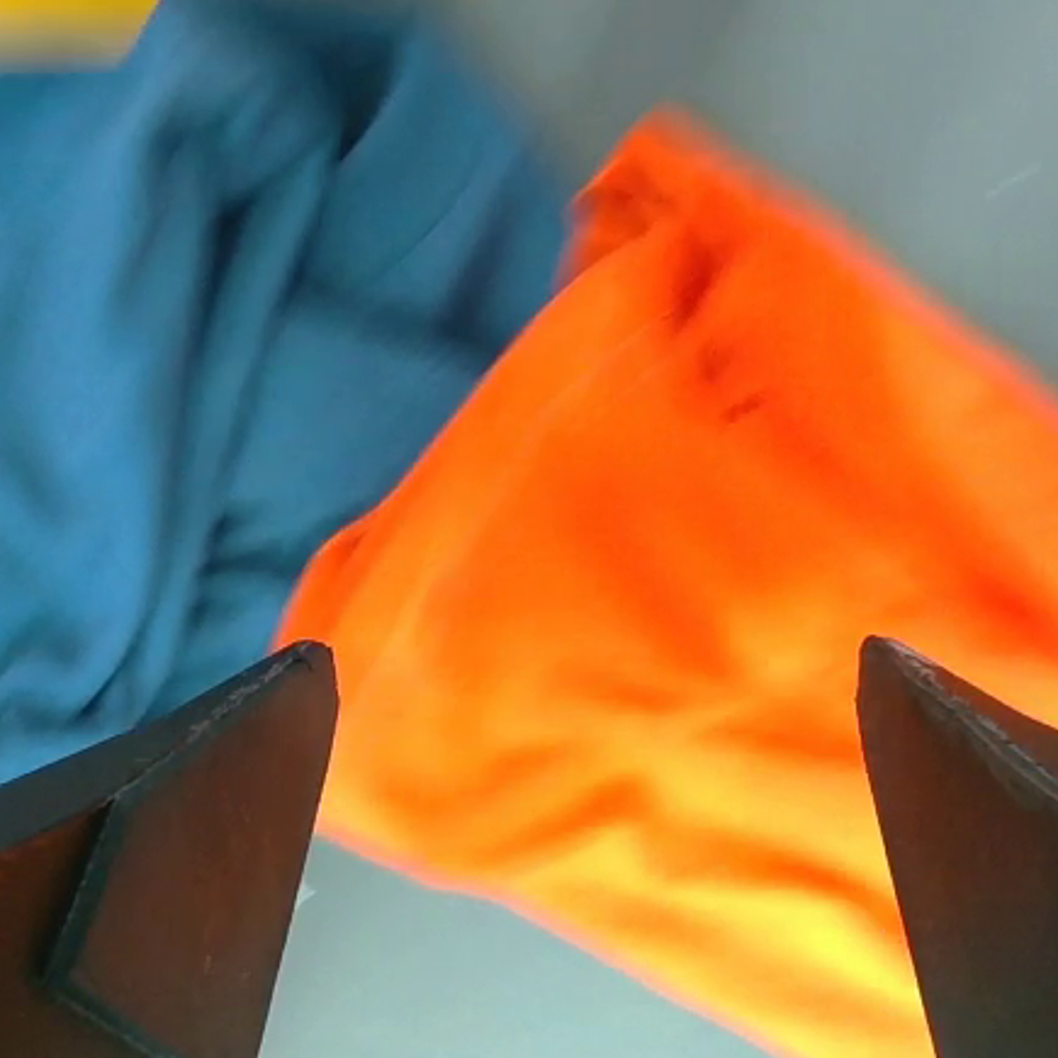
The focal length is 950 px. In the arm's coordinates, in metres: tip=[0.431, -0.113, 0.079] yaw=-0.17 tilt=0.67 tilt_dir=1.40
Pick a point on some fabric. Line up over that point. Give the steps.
Fabric: at (745, 460)
Spot straight below the gripper: (595, 587)
Gap right in the image ≈ 0.030 m
Gap up in the image ≈ 0.026 m
Image right, in the arm's axes = (cos(yaw), sin(yaw)) = (cos(-0.17), sin(-0.17)) = (0.986, -0.169)
Image up, in the arm's axes = (-sin(yaw), cos(yaw)) = (0.169, 0.986)
Move = gap right · image right + gap up · image up = 0.030 · (0.986, -0.169) + 0.026 · (0.169, 0.986) = (0.034, 0.021) m
Goal = tip + move = (0.431, -0.113) + (0.034, 0.021) = (0.465, -0.092) m
Length of the move = √(0.034² + 0.021²) = 0.040 m
Lined up before moving (within 0.02 m)? 0.040 ≥ 0.02, so no
